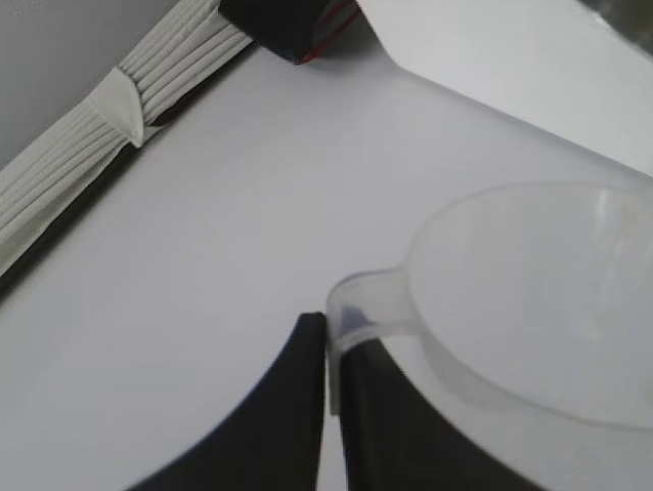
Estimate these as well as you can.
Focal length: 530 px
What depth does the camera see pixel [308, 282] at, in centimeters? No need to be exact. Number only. 59
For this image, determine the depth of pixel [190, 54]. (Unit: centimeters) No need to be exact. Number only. 93
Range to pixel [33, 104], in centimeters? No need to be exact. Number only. 95
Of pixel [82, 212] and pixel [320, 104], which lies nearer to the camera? pixel [320, 104]
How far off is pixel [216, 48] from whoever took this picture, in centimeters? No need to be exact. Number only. 94
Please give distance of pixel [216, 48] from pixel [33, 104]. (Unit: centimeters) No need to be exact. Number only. 34
